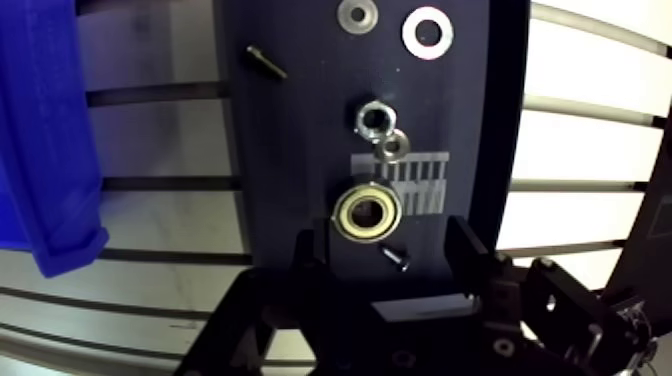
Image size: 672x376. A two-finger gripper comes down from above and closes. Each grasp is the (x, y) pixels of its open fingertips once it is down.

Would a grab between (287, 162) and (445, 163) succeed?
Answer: No

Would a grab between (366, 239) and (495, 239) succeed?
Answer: No

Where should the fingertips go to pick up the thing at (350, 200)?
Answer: [[316, 219], [417, 191]]

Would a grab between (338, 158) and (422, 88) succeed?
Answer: Yes

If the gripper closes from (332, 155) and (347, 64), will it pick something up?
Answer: No

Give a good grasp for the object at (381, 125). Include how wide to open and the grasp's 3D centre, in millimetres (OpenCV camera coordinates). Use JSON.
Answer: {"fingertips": [[334, 137], [410, 93]], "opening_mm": 41, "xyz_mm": [23, -35, 174]}

